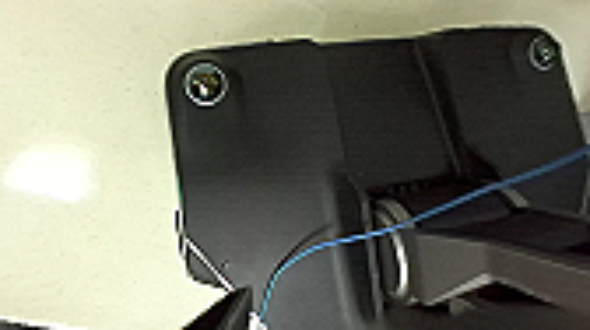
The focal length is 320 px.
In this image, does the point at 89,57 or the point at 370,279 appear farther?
the point at 89,57

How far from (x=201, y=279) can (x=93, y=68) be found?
0.521 meters

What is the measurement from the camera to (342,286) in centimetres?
39.5

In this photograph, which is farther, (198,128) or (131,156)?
(131,156)

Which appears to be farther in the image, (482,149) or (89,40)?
(89,40)

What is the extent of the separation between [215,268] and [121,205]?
374mm

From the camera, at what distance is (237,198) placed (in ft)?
1.339

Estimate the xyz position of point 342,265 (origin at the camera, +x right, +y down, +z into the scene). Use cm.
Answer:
(5.9, 12.5, 39.7)

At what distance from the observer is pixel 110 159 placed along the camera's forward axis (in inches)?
25.79

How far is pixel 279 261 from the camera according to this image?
0.398 metres

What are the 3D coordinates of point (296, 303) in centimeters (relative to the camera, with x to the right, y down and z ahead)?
(0.2, 17.1, 39.3)

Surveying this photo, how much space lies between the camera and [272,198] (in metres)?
0.412

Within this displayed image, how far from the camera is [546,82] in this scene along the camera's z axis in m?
0.519

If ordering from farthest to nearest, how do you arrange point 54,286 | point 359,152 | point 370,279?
point 54,286 → point 359,152 → point 370,279

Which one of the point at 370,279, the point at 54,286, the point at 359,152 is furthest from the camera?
the point at 54,286

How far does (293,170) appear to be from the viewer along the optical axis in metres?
0.421

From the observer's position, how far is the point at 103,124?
2.149 ft

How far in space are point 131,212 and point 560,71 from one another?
827 mm

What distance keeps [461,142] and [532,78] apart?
6.82 inches

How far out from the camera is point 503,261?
25.2cm

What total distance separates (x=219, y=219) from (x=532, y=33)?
0.574m

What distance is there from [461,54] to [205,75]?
390 mm

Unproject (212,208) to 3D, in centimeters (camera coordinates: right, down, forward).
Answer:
(-10.4, 5.5, 40.3)
